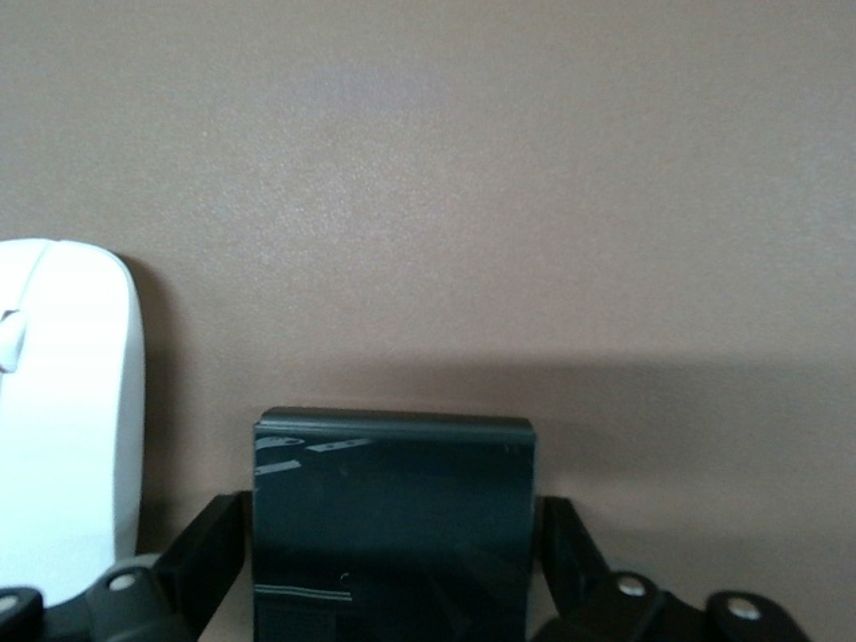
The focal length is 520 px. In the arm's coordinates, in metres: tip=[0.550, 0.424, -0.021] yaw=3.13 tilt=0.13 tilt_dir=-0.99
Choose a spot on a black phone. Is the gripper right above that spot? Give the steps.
Black phone: at (395, 523)
Spot straight below the gripper: (397, 511)
Gap right in the image: about 0.005 m
Gap up in the image: about 0.011 m (as if seen from straight overhead; perspective puts the point's pixel below the landing spot)
Image right, in the arm's axes = (cos(yaw), sin(yaw)) = (cos(3.13), sin(3.13)) = (-1.000, 0.012)
Image up, in the arm's axes = (-sin(yaw), cos(yaw)) = (-0.012, -1.000)
Move = gap right * image right + gap up * image up = 0.005 * (-1.000, 0.012) + 0.011 * (-0.012, -1.000) = (-0.005, -0.011) m
New position = tip + move = (0.550, 0.424) + (-0.005, -0.011) = (0.545, 0.413) m
Distance to move = sqrt((-0.005)^2 + (-0.011)^2) = 0.012 m
Lined up (within 0.02 m)? 0.012 < 0.02, so yes
